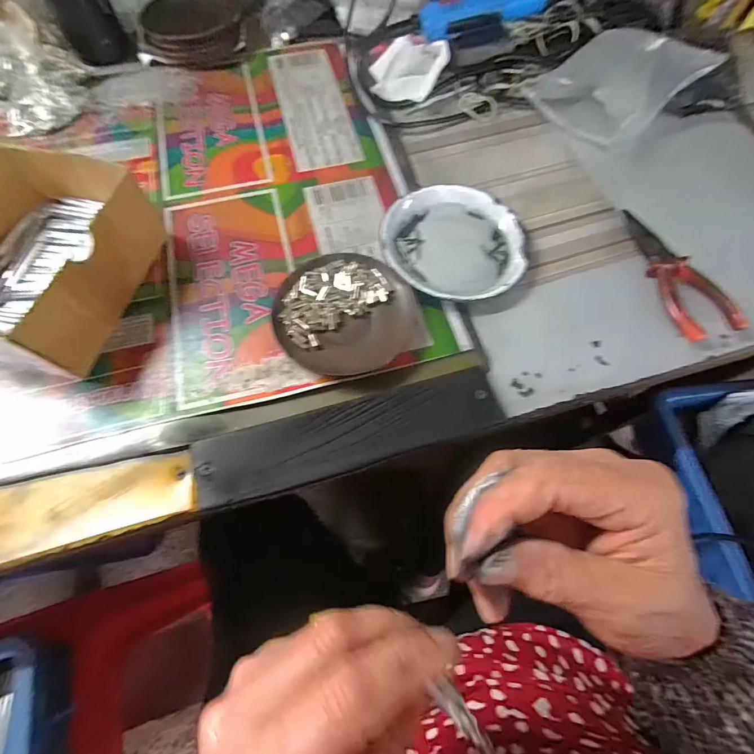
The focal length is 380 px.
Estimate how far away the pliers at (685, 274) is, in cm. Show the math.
Edges: (621, 210), (743, 331)
Physical size parallel to the image plane ≈ 15.6 cm
Size in the image = √((743 − 621)² + (331 − 210)²) = 172 px
Distance = focal length × physical size ÷ size in the image = 380 × 15.6 ÷ 172 = 34.5 cm
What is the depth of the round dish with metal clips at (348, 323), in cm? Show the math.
Edges: (270, 317), (422, 318)
Physical size parallel to the image plane ≈ 12.8 cm
Size in the image = √((422 − 270)² + (318 − 317)²) = 152 px
Distance = focal length × physical size ÷ size in the image = 380 × 12.8 ÷ 152 = 32.0 cm
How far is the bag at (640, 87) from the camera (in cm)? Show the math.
Edges: (529, 96), (727, 56)
Physical size parallel to the image plane ≈ 23.0 cm
Size in the image = √((727 − 529)² + (96 − 56)²) = 202 px
Distance = focal length × physical size ÷ size in the image = 380 × 23.0 ÷ 202 = 43.3 cm
